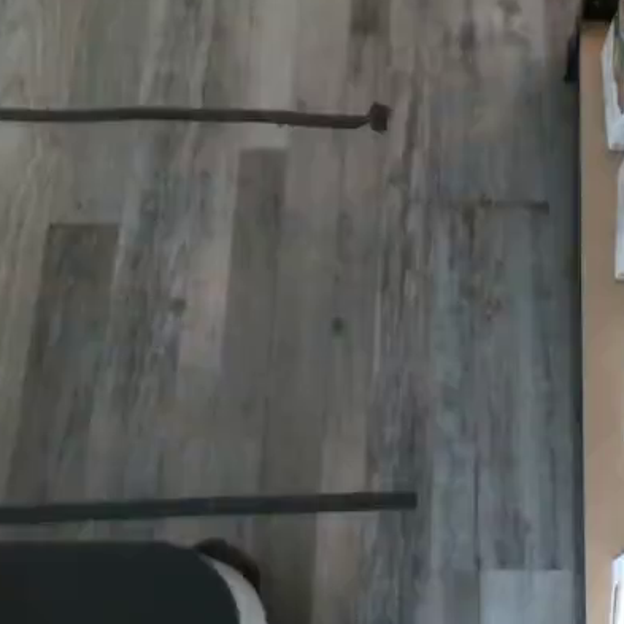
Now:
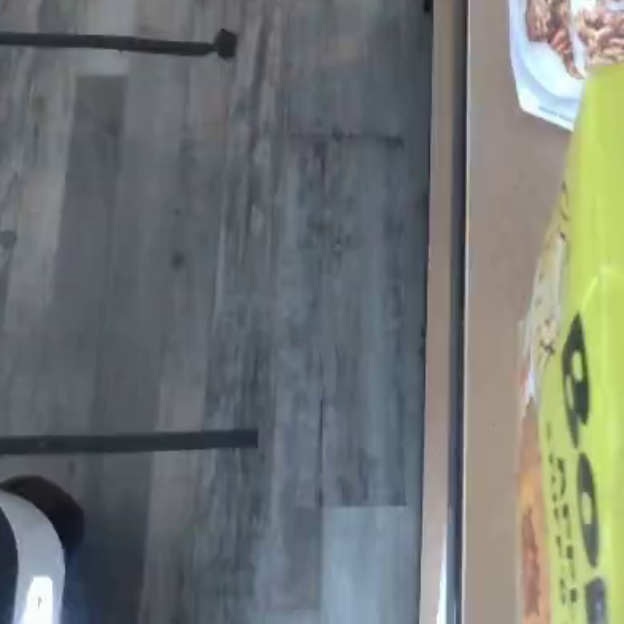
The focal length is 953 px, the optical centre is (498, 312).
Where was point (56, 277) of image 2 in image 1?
[224, 342]
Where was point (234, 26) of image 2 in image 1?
[385, 99]
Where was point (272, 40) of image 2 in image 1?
[421, 112]
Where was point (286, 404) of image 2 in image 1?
[443, 466]
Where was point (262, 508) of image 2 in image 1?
[423, 570]
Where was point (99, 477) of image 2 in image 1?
[268, 537]
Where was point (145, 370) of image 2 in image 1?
[308, 433]
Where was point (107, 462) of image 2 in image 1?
[274, 523]
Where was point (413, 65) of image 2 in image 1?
[556, 134]
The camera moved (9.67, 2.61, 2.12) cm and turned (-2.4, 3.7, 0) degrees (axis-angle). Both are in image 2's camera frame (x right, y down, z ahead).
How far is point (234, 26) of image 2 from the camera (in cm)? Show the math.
Same point in image 1: (385, 99)
Lens distortion: small
With the camera's turn undone = (385, 99) rotated by (2.4, -3.7, 0) degrees = (320, 54)
Disparity in x = 320 - 234 = 86 px
Pixels from centre = 320 - 498 = -178 px
Depth = (focal length * move right - pixels from centre * move ahead) / disparity = (953 * 9.67 - (-178) * 2.12) / 86 = (9215.51 - (-377.36)) / 86 = 9592.87 / 86 = 111.5 cm
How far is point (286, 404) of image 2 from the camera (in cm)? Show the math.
Same point in image 1: (443, 466)
Lens distortion: small
With the camera's turn undone = (443, 466) rotated by (2.4, -3.7, 0) degrees = (381, 426)
Disparity in x = 381 - 286 = 95 px
Pixels from centre = 381 - 498 = -117 px
Depth = (focal length * move right - pixels from centre * move ahead) / disparity = (953 * 9.67 - (-117) * 2.12) / 95 = (9215.51 - (-248.04)) / 95 = 9463.55 / 95 = 99.6 cm
